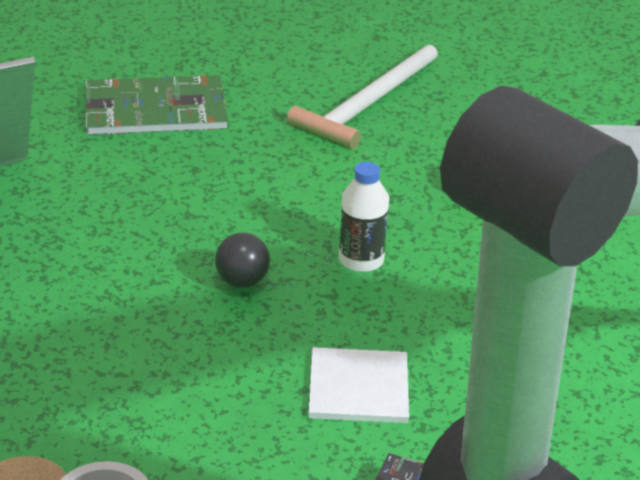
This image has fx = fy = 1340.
Input: Compute the depth difference, the hammer at pixel (358, 102) minus the tile at pixel (359, 385).
Output: The depth gap between the tile at pixel (359, 385) and the farther hammer at pixel (358, 102) is 0.48 meters.
Input: So how far away from us is the book at pixel (155, 105) in this picture?
Output: In camera coordinates, the book at pixel (155, 105) has a depth of 1.95 meters.
Input: What's the range from the camera to the spot at pixel (101, 233)?
Output: The camera's distance to the spot at pixel (101, 233) comes out to 1.71 meters.
Input: Could you estimate how far the spot at pixel (577, 358) is from the camera?
Output: The scene depth at the spot at pixel (577, 358) is 1.55 meters.
